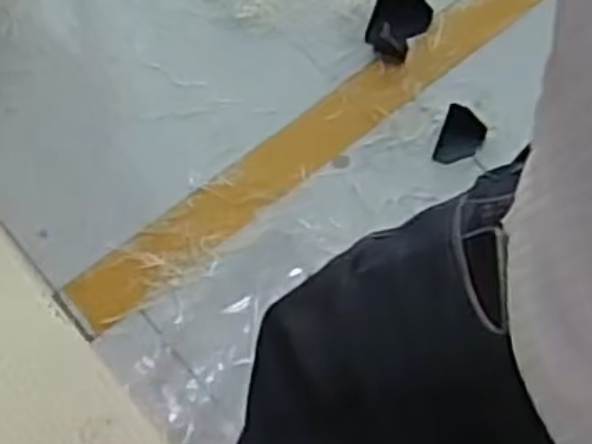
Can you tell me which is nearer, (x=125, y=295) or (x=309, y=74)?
(x=125, y=295)

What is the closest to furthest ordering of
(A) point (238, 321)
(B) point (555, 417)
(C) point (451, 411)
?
(B) point (555, 417) < (C) point (451, 411) < (A) point (238, 321)

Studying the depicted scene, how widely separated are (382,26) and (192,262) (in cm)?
41.5

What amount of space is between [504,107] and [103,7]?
0.563 metres

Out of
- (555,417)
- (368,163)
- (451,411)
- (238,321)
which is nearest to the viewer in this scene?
(555,417)

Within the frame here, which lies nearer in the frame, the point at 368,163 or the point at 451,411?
the point at 451,411

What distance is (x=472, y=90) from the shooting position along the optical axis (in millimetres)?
1188

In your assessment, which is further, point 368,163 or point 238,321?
point 368,163

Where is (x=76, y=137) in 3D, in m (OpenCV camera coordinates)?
(-0.281, -0.108, 1.168)

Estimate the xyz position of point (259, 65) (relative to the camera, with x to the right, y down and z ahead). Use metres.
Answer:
(-0.049, -0.211, 1.214)

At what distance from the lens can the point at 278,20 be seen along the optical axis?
122.7 centimetres

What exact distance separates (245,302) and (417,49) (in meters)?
0.440

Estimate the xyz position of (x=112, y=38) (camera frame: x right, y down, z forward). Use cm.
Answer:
(-24.8, -25.0, 123.3)

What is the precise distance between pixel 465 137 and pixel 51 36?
0.571 m

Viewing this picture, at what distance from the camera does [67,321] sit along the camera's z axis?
0.323m

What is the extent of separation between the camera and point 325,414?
497 millimetres

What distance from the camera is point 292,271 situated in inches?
42.16

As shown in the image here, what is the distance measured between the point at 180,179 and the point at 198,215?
6.7 cm

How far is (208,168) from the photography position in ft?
3.826

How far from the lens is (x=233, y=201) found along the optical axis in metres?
1.128

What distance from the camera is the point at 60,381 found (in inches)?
12.37

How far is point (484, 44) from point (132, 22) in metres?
0.481

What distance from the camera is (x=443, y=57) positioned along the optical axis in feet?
4.036
